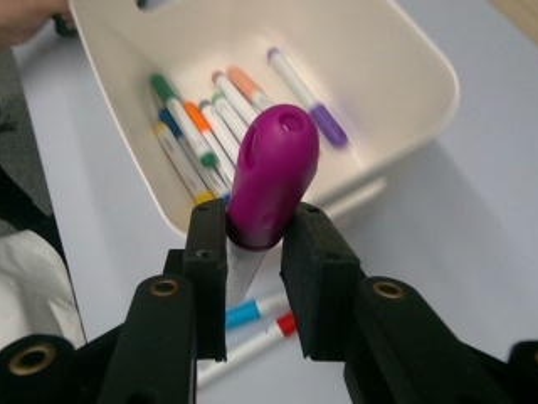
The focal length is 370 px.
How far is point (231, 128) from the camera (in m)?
0.364
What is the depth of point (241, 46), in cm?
39.8
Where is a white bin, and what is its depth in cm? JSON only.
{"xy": [417, 118], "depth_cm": 26.2}
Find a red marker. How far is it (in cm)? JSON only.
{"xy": [258, 342], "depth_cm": 29.5}
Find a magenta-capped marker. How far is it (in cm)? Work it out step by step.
Pixel: (271, 179)
Opposite edges: (236, 170), (309, 185)
Span in pixels = √((309 − 236)² + (185 − 170)²) = 75 px
Physical span ≈ 1.7 cm
Distance from the camera = focal length × physical span ÷ span in pixels = 370 × 1.7 ÷ 75 = 8.4 cm
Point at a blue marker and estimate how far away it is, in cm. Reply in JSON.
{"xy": [249, 312], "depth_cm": 30.4}
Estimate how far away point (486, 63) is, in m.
0.353
